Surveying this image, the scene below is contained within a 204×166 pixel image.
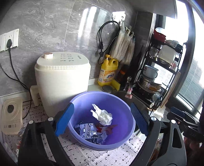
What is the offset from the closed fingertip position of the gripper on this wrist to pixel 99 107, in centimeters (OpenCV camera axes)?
(-0.9, 6.3, 16.5)

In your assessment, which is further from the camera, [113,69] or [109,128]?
[113,69]

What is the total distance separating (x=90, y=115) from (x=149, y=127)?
0.282m

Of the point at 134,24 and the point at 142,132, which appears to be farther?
the point at 134,24

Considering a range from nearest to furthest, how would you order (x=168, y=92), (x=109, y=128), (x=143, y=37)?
(x=109, y=128) → (x=168, y=92) → (x=143, y=37)

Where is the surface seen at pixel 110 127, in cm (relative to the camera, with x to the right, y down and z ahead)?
(3.5, 18.4, 27.6)

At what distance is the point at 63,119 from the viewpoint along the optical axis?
7.9 centimetres

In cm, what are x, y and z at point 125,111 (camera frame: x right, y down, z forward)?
(8.0, 9.9, 24.4)

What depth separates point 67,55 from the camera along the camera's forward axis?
27.9 centimetres

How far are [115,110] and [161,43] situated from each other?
2.037 feet

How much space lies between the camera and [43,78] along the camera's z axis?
0.568 ft

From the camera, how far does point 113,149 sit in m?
0.129

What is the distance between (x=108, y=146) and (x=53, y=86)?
0.678ft

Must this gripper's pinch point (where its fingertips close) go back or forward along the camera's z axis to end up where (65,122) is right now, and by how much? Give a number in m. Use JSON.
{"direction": "back", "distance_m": 0.048}

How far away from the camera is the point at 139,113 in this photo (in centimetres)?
8.4

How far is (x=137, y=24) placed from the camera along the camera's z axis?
0.554 meters

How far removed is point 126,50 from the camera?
554mm

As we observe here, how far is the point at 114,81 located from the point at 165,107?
0.584 metres

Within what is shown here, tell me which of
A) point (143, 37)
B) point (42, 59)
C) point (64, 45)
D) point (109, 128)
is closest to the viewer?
point (42, 59)

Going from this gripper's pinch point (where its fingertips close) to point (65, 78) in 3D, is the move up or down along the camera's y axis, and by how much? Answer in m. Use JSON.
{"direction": "up", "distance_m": 0.044}

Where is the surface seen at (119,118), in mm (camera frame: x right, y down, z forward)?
(64, 132, 262)

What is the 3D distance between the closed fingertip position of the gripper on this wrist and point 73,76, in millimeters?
127

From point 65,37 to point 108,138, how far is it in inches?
19.58

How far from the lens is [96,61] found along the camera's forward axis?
549 millimetres

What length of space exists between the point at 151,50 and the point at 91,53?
0.475 metres

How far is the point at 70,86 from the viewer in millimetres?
225

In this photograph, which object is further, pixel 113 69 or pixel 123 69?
pixel 123 69
